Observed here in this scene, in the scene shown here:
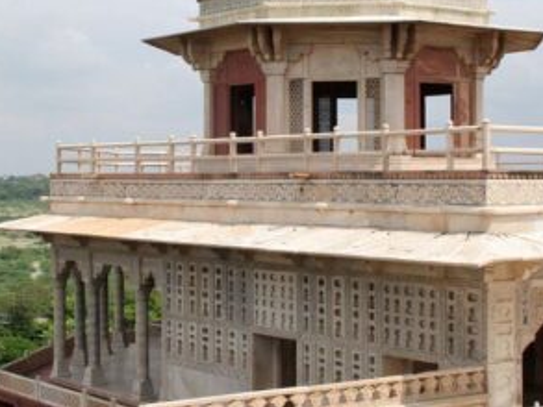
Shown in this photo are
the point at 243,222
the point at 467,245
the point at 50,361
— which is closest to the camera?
the point at 467,245

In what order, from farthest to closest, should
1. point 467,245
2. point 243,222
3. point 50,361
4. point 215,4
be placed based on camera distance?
point 50,361 > point 215,4 > point 243,222 > point 467,245

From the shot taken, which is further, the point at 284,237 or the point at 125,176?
the point at 125,176

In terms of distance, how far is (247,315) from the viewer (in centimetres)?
1622

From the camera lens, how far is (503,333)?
1292cm

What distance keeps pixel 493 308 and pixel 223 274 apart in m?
4.79

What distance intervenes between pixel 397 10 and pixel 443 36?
3.06ft

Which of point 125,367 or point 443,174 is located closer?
point 443,174

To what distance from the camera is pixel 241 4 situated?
18786 mm

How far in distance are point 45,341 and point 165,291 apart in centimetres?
3497

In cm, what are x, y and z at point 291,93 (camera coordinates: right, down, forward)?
(30, -165, 1859)

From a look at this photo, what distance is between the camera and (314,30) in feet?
59.6

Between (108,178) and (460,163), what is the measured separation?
17.3 feet

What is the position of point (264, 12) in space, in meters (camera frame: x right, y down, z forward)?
(-0.11, -2.83, 18.26)

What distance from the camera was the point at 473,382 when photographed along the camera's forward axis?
41.8 ft

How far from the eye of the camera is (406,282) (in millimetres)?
13737

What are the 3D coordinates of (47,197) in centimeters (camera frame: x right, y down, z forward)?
(-371, -10, 2035)

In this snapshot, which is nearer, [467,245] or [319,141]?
[467,245]

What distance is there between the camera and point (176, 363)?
17763 millimetres

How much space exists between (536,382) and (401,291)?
444cm

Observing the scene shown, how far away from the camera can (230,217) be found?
1614 cm

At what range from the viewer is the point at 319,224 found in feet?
48.3

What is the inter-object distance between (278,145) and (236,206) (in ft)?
8.29
